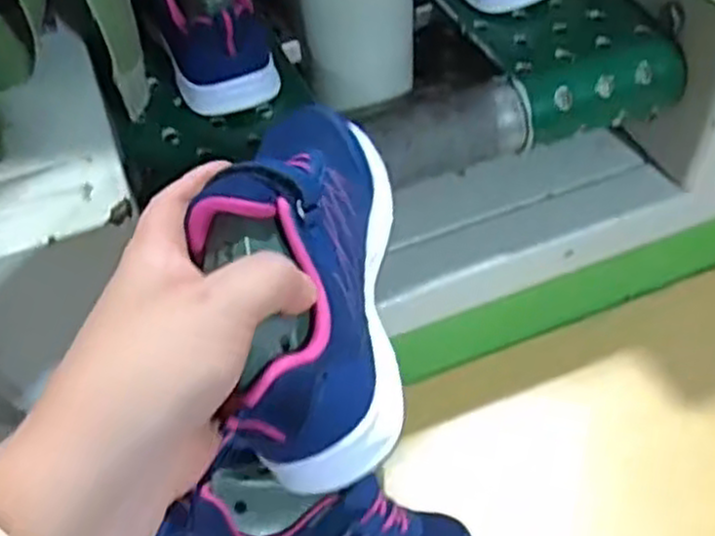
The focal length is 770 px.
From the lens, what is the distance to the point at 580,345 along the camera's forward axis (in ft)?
2.304

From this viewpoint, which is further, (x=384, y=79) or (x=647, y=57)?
(x=384, y=79)

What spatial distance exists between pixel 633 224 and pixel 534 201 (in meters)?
0.084

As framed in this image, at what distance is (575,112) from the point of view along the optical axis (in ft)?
1.884

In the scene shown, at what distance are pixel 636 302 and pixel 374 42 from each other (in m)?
0.350

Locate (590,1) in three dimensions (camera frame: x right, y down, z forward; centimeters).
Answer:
(19.0, -21.8, 62.7)

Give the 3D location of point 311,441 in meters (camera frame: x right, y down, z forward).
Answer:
(-0.018, 0.070, 0.309)

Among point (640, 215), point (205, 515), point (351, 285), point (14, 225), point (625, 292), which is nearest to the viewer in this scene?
point (351, 285)

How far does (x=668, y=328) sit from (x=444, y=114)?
313 mm

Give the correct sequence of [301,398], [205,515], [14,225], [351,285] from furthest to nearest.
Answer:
[205,515] → [14,225] → [351,285] → [301,398]

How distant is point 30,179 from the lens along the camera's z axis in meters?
0.456

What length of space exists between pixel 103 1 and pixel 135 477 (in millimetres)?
343

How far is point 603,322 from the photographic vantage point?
0.715m

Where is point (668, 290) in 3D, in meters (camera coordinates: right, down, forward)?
(0.297, 0.022, 0.734)

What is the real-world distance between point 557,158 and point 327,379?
0.441 m

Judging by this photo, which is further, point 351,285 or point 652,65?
point 652,65

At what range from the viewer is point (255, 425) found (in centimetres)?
29.1

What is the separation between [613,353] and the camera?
69.5 centimetres

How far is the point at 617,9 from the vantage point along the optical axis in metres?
0.617

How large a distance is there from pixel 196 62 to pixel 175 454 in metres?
0.339

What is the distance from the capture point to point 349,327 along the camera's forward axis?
1.073 ft

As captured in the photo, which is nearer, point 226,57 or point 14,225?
point 14,225

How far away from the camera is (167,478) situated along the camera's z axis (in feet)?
0.856
